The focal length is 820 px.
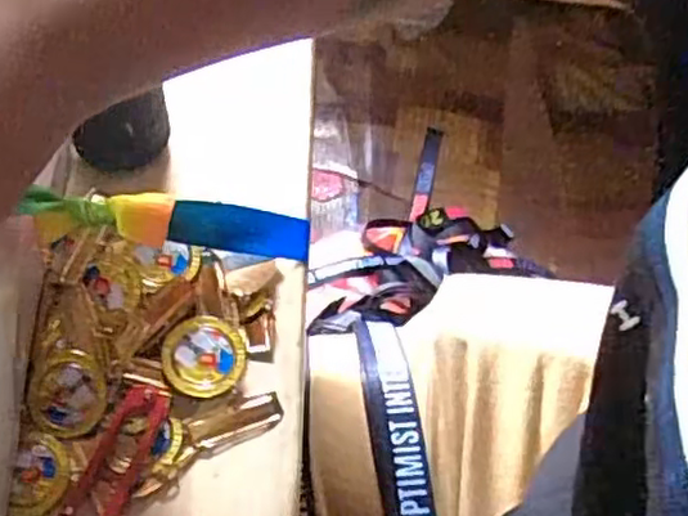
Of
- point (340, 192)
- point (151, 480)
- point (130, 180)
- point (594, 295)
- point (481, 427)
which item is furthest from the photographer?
point (340, 192)

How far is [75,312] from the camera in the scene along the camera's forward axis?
36.1cm

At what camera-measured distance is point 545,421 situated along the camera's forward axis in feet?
1.573

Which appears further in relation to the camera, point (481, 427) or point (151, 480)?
point (481, 427)

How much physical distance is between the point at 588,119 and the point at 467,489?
91.1cm

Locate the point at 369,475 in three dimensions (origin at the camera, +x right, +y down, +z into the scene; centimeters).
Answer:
(1.3, 12.4, 47.4)

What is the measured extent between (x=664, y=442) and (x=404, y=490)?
0.253 meters

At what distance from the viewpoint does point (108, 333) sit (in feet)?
1.162

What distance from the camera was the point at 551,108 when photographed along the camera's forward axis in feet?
4.148

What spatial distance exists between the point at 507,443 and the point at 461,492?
37 millimetres

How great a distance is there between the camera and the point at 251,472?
0.350 meters

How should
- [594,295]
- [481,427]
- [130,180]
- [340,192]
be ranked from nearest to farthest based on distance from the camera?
[130,180]
[481,427]
[594,295]
[340,192]

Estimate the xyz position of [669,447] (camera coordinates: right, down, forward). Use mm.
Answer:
(83, 50, 234)

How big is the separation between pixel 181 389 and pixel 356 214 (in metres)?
0.862

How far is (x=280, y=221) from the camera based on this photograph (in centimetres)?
40.5

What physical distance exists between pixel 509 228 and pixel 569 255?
85 mm

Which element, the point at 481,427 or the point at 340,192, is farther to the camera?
the point at 340,192

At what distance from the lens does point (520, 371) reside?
48.9 cm

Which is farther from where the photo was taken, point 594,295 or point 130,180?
point 594,295

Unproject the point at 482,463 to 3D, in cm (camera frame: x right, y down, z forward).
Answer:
(7.3, 11.4, 46.9)

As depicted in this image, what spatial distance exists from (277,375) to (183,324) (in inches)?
1.93

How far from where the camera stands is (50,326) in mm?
360

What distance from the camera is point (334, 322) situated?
0.995m
